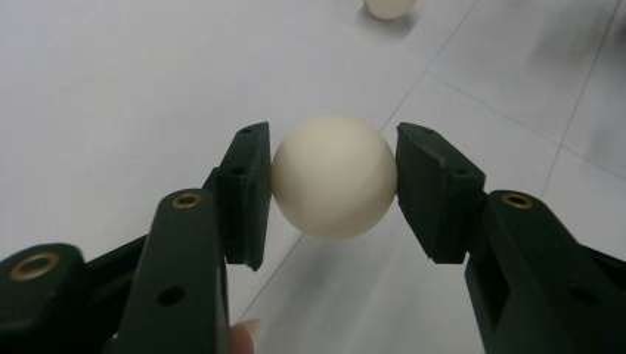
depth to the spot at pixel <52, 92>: 18.1 centimeters
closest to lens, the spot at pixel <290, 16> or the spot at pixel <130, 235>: the spot at pixel <130, 235>
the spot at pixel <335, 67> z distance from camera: 20.6 centimeters
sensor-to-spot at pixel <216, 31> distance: 21.3 centimeters
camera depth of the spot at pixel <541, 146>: 18.9 centimeters
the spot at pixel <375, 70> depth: 20.7 centimeters
